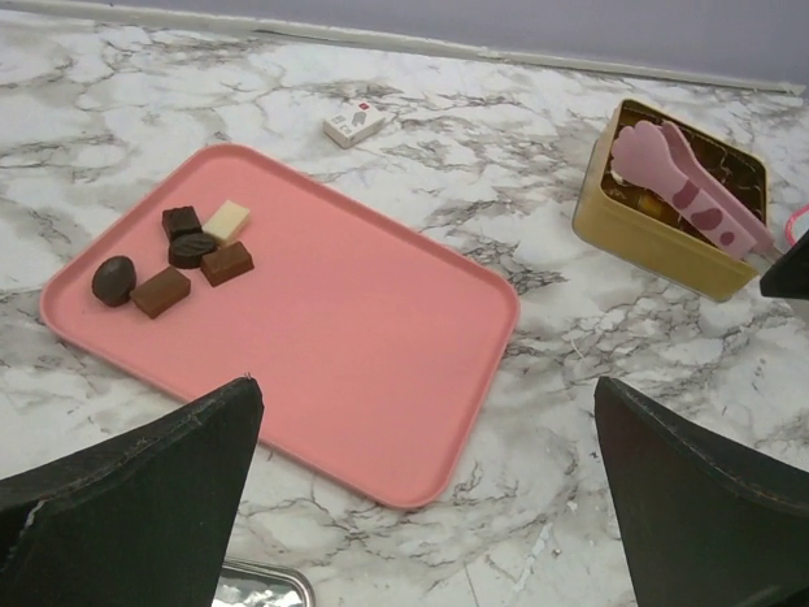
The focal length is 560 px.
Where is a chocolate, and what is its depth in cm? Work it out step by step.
Position in the image: (113, 278)
Opposite edges: (113, 256), (113, 306)
Size in the image = 306 − 256 = 50 px
Real size ≈ 3.4 cm
Distance = focal length × real size / size in the image = 560 × 3.4 / 50 = 38.1 cm
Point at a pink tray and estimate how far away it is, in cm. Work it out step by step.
Position in the image: (365, 324)
Opposite edges: (116, 223), (479, 409)
Size in the image = √((479 − 116)² + (409 − 223)²) = 408 px
Real size ≈ 30.9 cm
Distance = focal length × real size / size in the image = 560 × 30.9 / 408 = 42.4 cm
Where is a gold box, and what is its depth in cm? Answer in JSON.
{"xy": [625, 221], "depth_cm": 52.9}
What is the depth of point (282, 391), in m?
0.395
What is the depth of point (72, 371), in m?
0.367
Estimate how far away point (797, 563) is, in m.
0.063
